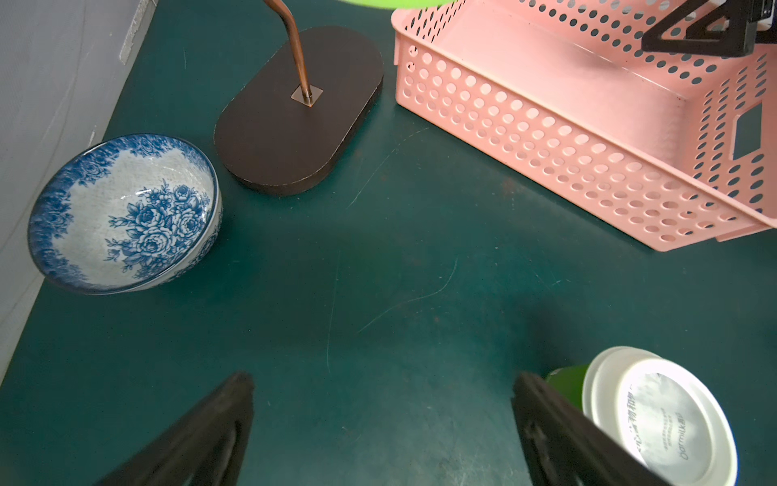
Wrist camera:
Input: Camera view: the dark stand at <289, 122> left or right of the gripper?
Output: My answer: left.
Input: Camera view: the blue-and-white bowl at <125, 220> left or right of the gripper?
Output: My answer: left.
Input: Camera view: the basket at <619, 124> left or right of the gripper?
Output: My answer: right.
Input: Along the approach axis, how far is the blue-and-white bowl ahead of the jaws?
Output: About 14.2 cm.
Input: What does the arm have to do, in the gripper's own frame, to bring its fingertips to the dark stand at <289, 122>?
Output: It's 9.3 cm left, 6.1 cm up and 22.3 cm forward in the gripper's frame.
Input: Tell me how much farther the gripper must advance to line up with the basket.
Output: The basket: 27.0 cm.
